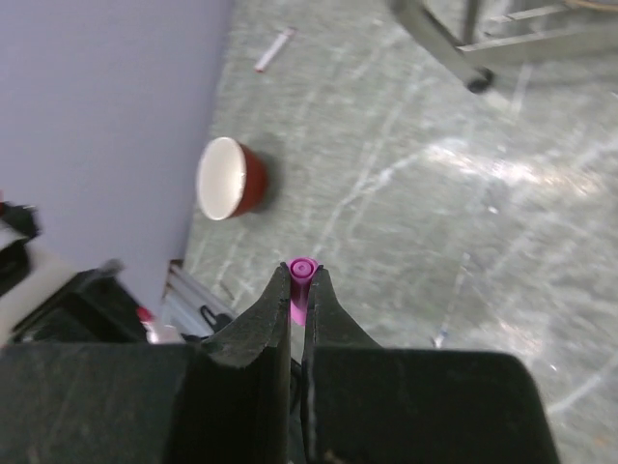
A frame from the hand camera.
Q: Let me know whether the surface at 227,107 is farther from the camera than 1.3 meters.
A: No
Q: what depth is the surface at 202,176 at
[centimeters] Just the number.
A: 57.0
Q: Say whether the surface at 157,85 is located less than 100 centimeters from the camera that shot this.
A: Yes
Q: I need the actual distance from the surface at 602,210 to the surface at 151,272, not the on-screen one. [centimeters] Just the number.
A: 69.1
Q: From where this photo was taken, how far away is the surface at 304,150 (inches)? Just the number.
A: 20.0
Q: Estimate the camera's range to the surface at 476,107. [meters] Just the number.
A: 0.352
